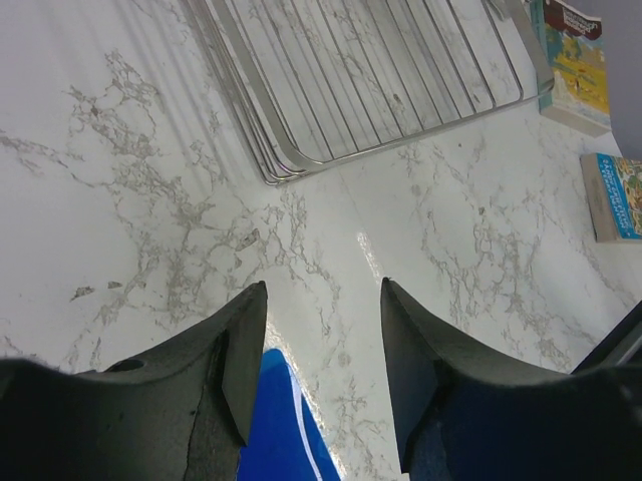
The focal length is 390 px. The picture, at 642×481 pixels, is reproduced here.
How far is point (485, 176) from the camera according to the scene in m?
0.476

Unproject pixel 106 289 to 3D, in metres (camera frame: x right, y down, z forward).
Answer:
(-0.158, 0.034, 0.280)

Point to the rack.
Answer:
[401,140]

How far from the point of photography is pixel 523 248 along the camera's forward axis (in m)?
0.482

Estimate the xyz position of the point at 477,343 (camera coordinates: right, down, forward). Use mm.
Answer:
(34, 23, 89)

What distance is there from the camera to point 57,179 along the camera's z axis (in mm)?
280

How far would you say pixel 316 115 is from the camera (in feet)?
1.273

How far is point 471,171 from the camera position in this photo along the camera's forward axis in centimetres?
46.8

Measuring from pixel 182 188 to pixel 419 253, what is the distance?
23.9 cm

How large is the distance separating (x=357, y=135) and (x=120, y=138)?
21.9 cm

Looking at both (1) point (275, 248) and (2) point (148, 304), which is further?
(1) point (275, 248)

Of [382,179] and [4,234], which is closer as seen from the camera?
[4,234]

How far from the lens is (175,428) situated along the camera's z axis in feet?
0.201

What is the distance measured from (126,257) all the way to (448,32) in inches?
18.33

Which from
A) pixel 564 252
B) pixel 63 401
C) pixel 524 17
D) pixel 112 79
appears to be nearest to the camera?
pixel 63 401

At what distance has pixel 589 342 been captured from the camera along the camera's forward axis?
0.504m

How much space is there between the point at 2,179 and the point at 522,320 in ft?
1.665

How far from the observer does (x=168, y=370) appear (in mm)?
70
